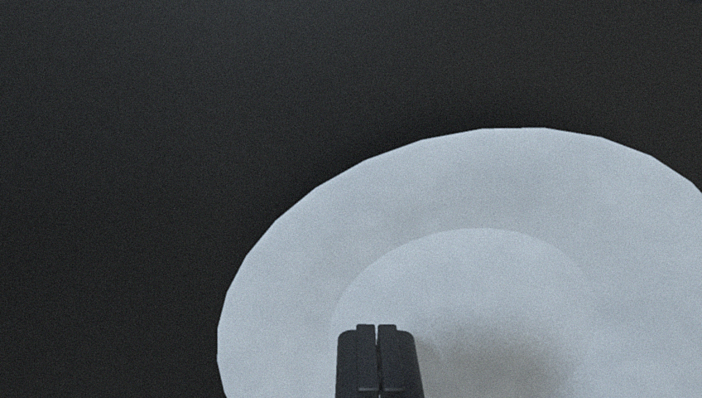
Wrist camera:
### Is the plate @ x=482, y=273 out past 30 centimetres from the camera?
Nope.

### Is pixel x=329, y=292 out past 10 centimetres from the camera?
Yep.

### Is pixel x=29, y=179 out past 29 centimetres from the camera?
Nope.

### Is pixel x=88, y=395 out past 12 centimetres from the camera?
Yep.

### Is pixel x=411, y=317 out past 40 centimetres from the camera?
Nope.

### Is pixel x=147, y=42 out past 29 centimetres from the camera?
Nope.

